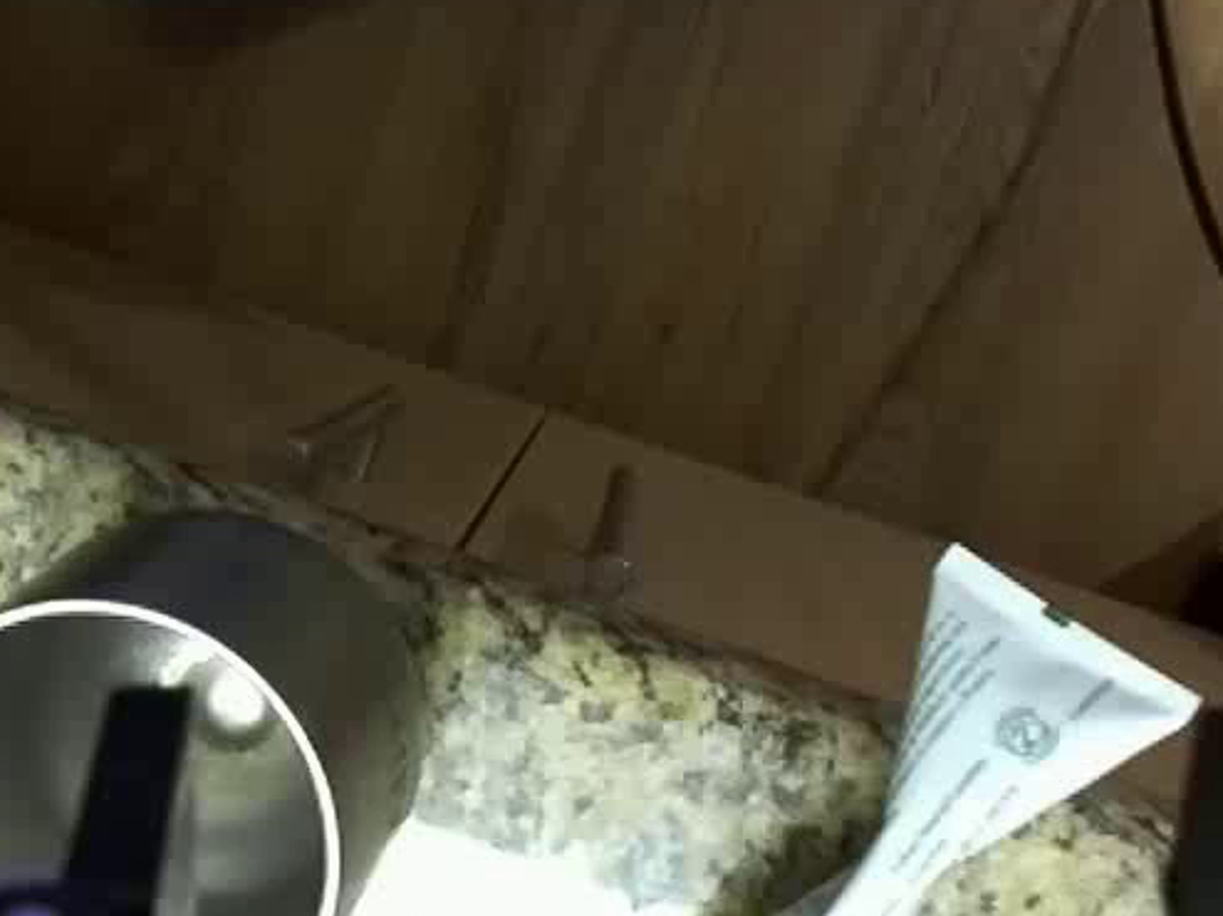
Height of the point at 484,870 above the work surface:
0.0 cm
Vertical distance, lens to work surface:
37.9 cm
